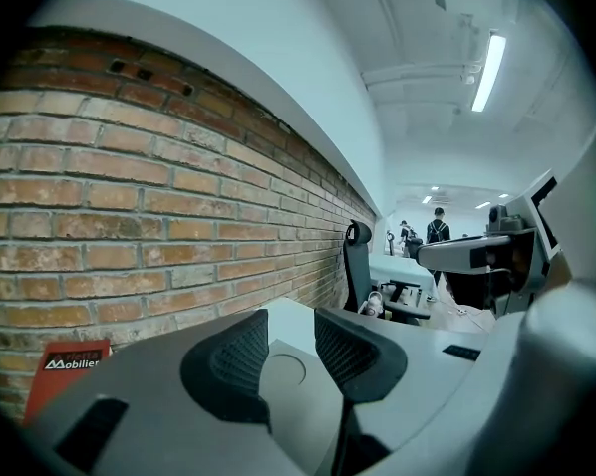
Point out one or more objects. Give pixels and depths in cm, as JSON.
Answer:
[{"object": "lid", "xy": [284, 372], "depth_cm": 20.6}]

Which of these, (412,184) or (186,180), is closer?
(186,180)

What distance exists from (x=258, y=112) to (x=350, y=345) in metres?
0.59

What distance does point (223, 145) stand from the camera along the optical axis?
332 millimetres

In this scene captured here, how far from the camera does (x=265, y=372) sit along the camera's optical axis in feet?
0.66

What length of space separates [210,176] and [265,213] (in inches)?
8.19

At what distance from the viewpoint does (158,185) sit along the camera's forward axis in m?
0.23

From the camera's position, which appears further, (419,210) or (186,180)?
(419,210)

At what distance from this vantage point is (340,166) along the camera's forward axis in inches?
30.36

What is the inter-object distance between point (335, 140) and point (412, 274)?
121.8cm

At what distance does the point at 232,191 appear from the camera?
378mm

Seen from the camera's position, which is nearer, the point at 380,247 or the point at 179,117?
the point at 179,117

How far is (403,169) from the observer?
7.280 feet

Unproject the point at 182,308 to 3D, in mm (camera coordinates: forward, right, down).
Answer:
(290, -278, 172)

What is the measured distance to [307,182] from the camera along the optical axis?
0.67m

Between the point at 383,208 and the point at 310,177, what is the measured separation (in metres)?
2.11

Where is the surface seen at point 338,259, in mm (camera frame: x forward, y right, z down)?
(1112, 305, 162)

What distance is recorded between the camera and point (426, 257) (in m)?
0.13
